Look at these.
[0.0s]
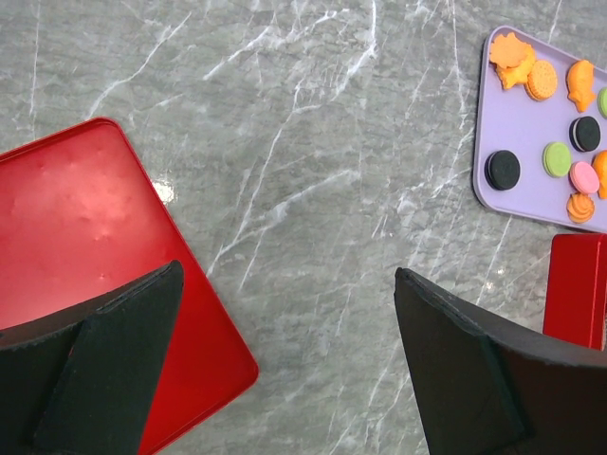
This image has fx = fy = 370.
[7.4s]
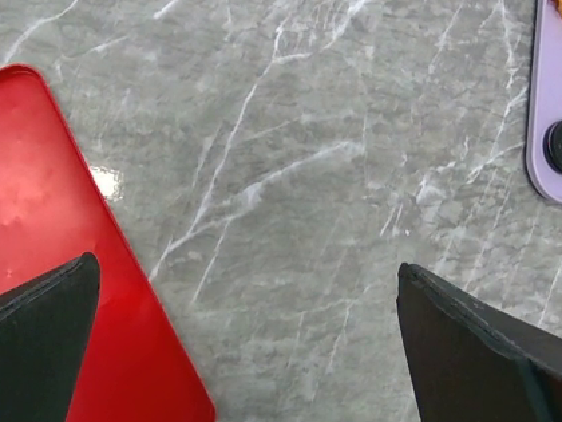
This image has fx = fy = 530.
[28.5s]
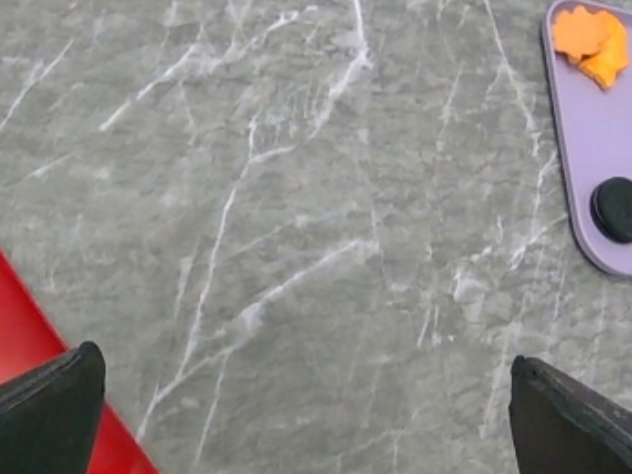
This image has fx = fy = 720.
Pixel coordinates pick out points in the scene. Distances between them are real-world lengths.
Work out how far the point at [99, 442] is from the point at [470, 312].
9 in
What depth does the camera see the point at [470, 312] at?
17 in
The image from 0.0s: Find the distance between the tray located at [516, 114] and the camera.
18 in
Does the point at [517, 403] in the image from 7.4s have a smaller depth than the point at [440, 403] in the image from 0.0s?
Yes
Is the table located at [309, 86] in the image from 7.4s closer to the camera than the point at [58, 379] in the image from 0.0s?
No
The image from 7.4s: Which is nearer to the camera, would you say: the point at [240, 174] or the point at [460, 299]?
The point at [460, 299]
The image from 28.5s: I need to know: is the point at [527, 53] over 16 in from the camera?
Yes
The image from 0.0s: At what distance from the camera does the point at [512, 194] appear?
17 in
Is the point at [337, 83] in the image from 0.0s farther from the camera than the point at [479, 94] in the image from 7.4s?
No
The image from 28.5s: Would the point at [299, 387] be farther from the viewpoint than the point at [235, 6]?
No
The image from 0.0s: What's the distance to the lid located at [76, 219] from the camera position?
11 in
